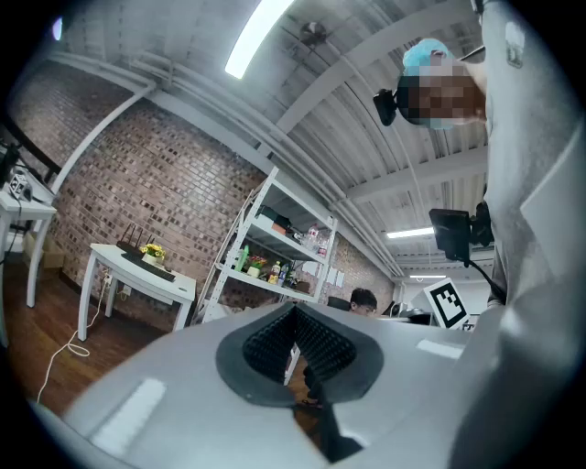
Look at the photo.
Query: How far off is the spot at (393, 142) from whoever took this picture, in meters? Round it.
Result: Around 1.37 m.
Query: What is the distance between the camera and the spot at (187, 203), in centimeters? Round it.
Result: 125 cm from the camera.
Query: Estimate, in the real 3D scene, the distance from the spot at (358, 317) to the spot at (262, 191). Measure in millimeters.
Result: The distance is about 1156 mm.
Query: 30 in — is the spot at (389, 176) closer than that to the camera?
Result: No
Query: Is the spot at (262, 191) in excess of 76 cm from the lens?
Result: Yes
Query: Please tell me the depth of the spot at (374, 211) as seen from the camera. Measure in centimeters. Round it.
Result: Approximately 264 cm.
